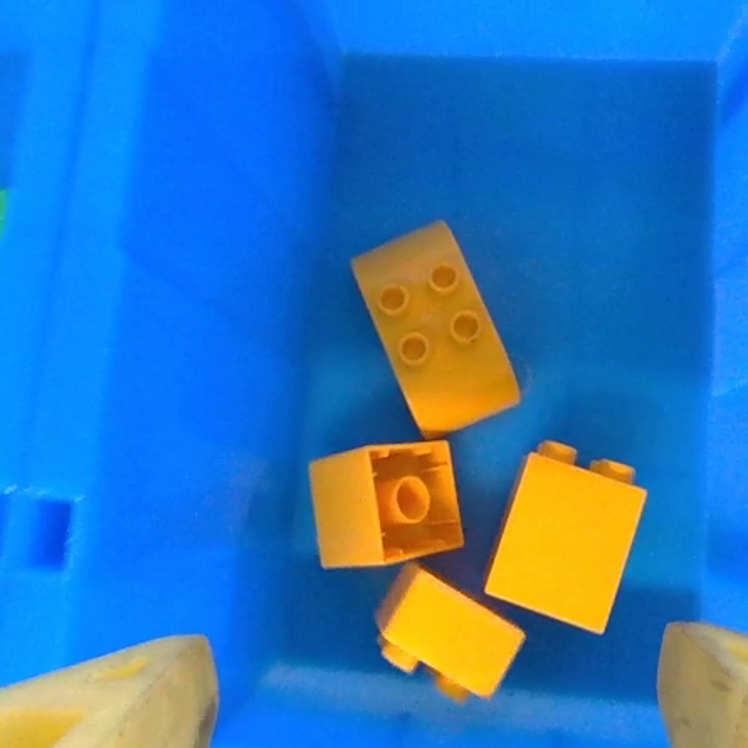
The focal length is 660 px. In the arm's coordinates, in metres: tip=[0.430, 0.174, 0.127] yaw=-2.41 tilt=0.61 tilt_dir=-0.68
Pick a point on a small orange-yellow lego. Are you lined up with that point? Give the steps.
Small orange-yellow lego: at (432, 626)
Spot straight below the gripper: (468, 595)
Error right in the image ≈ -0.009 m
Error up in the image ≈ -0.007 m
Image right, in the arm's axes = (cos(yaw), sin(yaw)) = (cos(-2.41), sin(-2.41)) = (-0.744, -0.668)
Image up, in the arm's axes = (-sin(yaw), cos(yaw)) = (0.668, -0.744)
Move = error right × image right + error up × image up = -0.009 × (-0.744, -0.668) + (-0.007) × (0.668, -0.744) = (0.002, 0.011) m
Goal = tip + move = (0.430, 0.174) + (0.002, 0.011) = (0.432, 0.185) m
Length of the move = √(0.002² + 0.011²) = 0.011 m
Lined up (within 0.02 m)? 0.011 < 0.02, so yes
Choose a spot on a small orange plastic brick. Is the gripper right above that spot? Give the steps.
Small orange plastic brick: at (444, 348)
Spot straight below the gripper: (468, 595)
Error right in the image ≈ -0.005 m
Error up in the image ≈ 0.069 m
Image right, in the arm's axes = (cos(yaw), sin(yaw)) = (cos(-2.41), sin(-2.41)) = (-0.744, -0.668)
Image up, in the arm's axes = (-sin(yaw), cos(yaw)) = (0.668, -0.744)
Move = error right × image right + error up × image up = -0.005 × (-0.744, -0.668) + 0.069 × (0.668, -0.744) = (0.050, -0.048) m
Goal = tip + move = (0.430, 0.174) + (0.050, -0.048) = (0.480, 0.126) m
Length of the move = √(0.050² + (-0.048)²) = 0.069 m
Lined up (within 0.02 m)? 0.069 ≥ 0.02, so no
